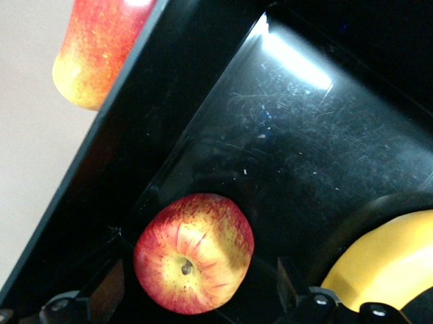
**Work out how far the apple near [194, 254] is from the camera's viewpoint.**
14.2 centimetres

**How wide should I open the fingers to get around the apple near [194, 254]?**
7.5 centimetres

